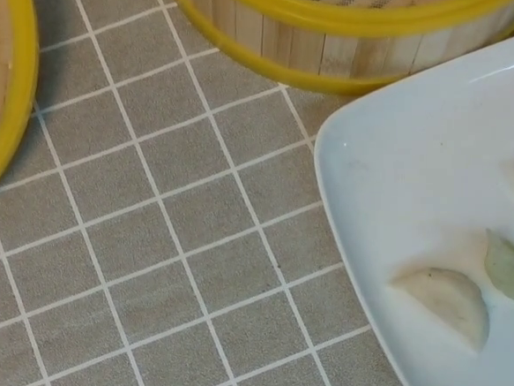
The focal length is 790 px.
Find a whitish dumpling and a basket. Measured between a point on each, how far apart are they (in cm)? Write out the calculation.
Whitish dumpling: pixel (442, 288), depth: about 42.6 cm
Basket: pixel (336, 39), depth: about 43.0 cm
Offset across the image: about 14.5 cm
Depth offset = 43.0 - 42.6 = 0.4 cm
Total distance = sqrt(offset across the image^2 + depth offset^2) = sqrt(14.5^2 + 0.4^2) = 14.5 cm
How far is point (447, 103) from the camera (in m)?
0.464
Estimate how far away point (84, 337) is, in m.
0.441
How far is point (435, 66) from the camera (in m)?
0.458
